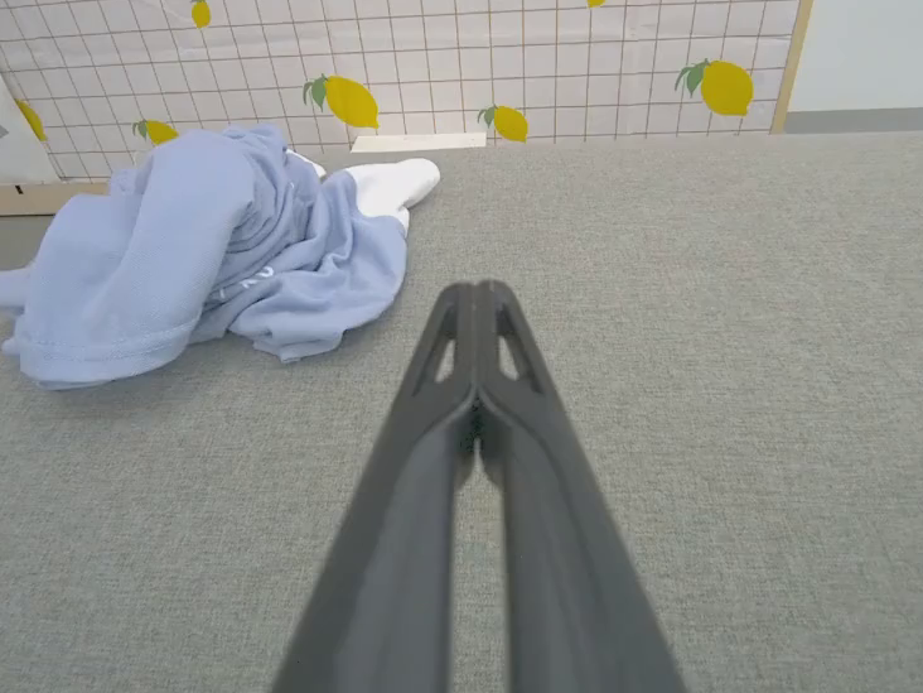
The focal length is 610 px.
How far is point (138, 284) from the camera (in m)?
0.26
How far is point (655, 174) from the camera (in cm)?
42.4
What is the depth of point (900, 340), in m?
0.28
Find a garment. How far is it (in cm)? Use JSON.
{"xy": [201, 255], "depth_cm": 26.8}
